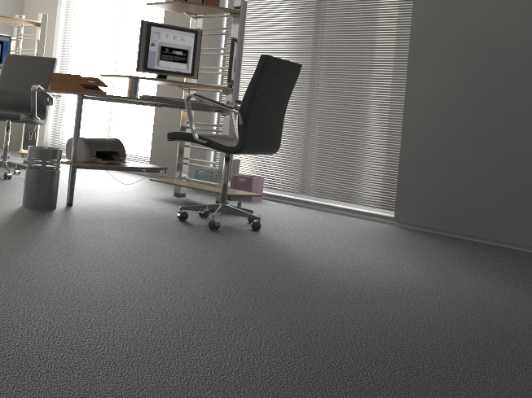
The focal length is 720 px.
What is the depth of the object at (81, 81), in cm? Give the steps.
Endpoints: (50, 84), (107, 84)
True span ≈ 38.0 cm
Span in pixels = 107 − 50 = 57 px
Distance from the camera = focal length × true span / span in pixels = 720 × 38.0 / 57 = 480.0 cm
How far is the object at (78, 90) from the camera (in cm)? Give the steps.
Endpoints: (49, 87), (101, 89)
True span ≈ 34.6 cm
Span in pixels = √((101 − 49)² + (89 − 87)²) = 52 px
Distance from the camera = focal length × true span / span in pixels = 720 × 34.6 / 52 = 479.1 cm
